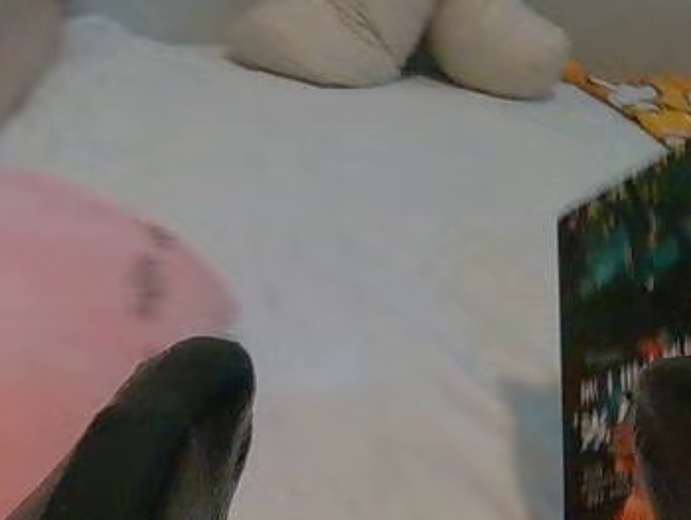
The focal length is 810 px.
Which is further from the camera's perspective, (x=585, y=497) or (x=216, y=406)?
(x=585, y=497)

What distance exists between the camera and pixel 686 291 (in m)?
0.351

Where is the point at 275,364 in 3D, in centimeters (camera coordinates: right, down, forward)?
(-4.2, 6.4, 48.8)

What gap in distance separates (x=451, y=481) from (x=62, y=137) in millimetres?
564

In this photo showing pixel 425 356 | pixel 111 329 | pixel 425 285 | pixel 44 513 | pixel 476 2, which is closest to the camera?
pixel 44 513

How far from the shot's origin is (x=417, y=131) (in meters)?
0.945

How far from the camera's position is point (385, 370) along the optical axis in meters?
0.498

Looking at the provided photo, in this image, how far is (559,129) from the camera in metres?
1.032

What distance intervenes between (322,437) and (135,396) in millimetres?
354

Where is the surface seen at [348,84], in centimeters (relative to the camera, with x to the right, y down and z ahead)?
(0.5, -23.1, 108.5)

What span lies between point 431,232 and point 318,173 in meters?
0.151

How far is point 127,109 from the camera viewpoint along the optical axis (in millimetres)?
895

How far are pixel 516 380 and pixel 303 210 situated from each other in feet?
0.903

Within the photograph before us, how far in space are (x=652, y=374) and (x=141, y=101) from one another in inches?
34.90

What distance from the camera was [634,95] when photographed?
1.254m

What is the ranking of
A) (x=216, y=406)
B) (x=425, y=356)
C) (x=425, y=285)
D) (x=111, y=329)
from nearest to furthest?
(x=216, y=406)
(x=111, y=329)
(x=425, y=356)
(x=425, y=285)

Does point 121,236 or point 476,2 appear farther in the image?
point 476,2

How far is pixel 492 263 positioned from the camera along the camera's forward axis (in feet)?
2.172

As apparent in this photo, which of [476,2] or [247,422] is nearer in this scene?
[247,422]

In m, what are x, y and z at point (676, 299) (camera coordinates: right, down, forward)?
(0.147, 0.018, 0.354)

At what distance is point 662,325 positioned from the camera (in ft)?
1.162

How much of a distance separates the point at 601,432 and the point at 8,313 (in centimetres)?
24.7

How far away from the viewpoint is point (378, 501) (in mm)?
391
